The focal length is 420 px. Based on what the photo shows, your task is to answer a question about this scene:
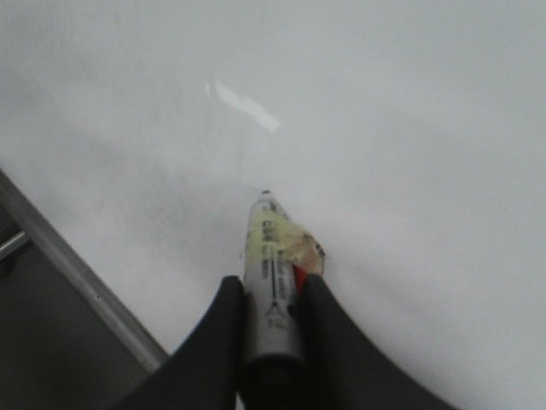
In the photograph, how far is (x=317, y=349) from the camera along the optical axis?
83mm

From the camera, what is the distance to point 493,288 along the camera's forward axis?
6.34 inches

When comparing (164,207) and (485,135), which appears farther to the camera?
(164,207)

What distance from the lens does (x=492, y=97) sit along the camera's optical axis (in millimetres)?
157

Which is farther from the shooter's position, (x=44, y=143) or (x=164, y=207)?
(x=44, y=143)

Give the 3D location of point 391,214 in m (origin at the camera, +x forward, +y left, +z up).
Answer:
(0.178, -0.049, -0.008)

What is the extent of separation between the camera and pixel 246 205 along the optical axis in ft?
0.698

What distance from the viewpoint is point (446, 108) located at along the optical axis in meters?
0.165

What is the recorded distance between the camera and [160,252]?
242 mm

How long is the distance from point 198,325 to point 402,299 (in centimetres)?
11.6

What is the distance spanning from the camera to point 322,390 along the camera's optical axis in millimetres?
77

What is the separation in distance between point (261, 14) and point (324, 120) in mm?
61

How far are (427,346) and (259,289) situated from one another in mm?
102

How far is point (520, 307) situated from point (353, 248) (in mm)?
66

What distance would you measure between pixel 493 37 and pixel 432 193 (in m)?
0.062

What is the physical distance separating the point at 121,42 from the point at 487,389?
25.3 centimetres

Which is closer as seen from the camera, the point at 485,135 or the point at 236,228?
the point at 485,135

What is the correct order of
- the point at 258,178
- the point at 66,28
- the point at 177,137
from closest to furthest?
the point at 258,178, the point at 177,137, the point at 66,28

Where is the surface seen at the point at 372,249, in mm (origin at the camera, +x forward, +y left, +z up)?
(183, -42, -23)

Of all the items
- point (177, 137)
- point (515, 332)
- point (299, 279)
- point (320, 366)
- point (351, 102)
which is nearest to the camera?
point (320, 366)

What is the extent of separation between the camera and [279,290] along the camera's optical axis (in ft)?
0.354

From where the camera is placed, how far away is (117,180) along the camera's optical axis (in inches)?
10.05

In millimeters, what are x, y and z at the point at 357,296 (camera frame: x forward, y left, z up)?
(188, -37, -45)
